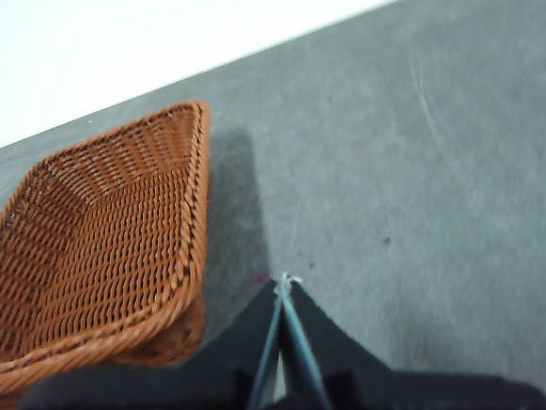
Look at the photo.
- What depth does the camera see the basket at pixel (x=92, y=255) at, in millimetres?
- 359 mm
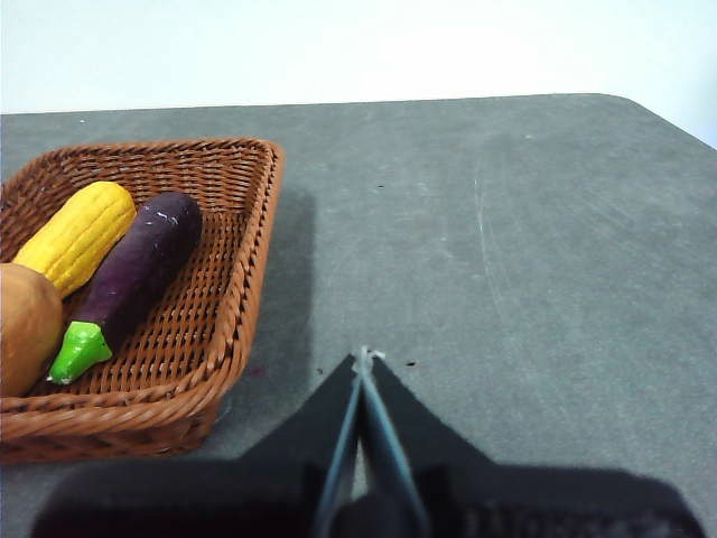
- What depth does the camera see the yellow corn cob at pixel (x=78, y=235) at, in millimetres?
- 323 mm
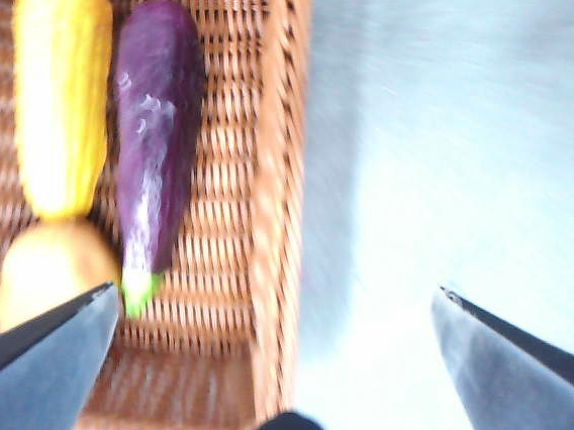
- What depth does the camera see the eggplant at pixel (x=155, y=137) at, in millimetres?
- 217 mm
